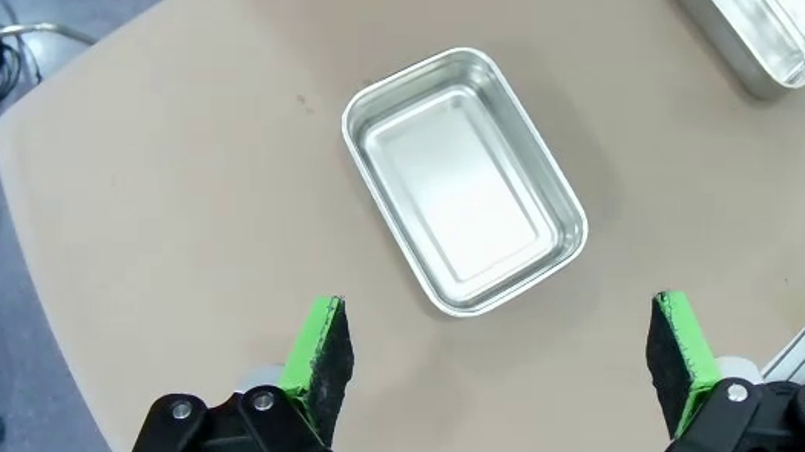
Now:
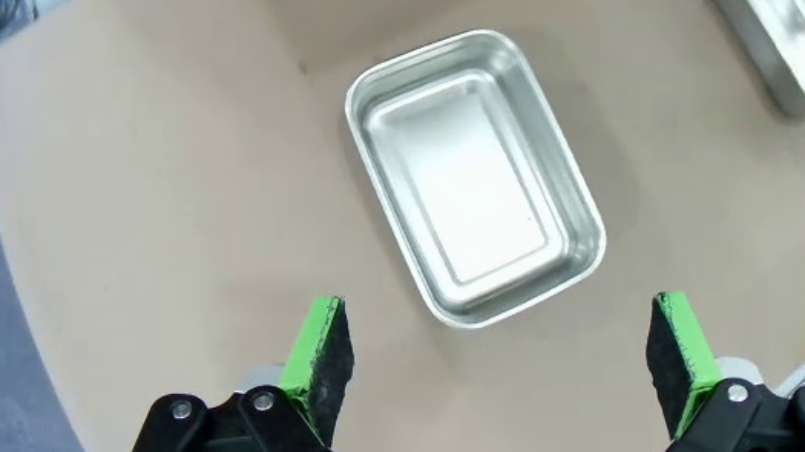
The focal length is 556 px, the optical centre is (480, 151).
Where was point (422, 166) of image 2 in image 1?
[417, 178]
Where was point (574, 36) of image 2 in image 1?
[546, 46]
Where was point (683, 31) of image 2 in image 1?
[648, 31]
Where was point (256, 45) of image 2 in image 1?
[258, 82]
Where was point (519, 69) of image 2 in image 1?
[496, 81]
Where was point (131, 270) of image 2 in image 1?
[158, 295]
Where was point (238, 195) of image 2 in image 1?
[252, 218]
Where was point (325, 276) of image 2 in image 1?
[337, 284]
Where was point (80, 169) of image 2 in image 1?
[104, 207]
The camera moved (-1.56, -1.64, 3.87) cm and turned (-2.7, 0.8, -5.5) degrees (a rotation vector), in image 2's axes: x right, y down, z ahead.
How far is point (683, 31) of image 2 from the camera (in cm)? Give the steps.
Same point in image 1: (648, 31)
Lens distortion: too large to triangulate
Estimated depth ≈ 46.3 cm
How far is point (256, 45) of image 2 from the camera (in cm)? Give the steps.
Same point in image 1: (258, 82)
Lens distortion: too large to triangulate
Estimated depth ≈ 40.9 cm
